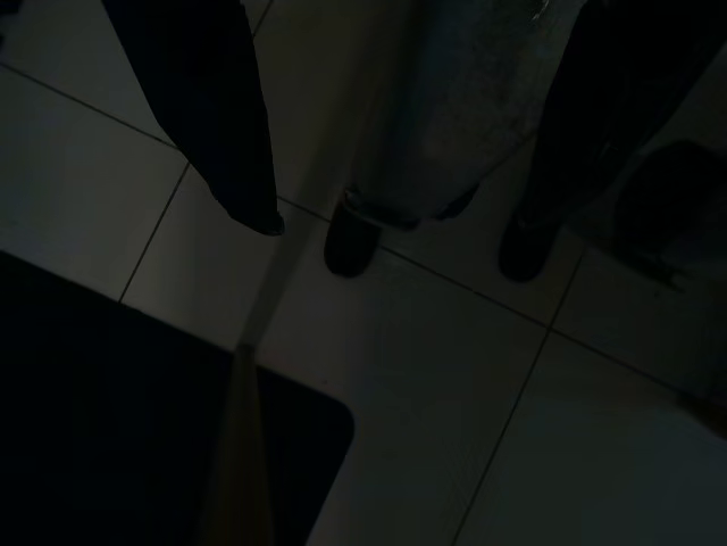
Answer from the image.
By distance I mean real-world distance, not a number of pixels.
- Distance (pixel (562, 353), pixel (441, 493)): 266mm
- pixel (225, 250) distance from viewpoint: 609mm
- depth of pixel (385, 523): 637mm
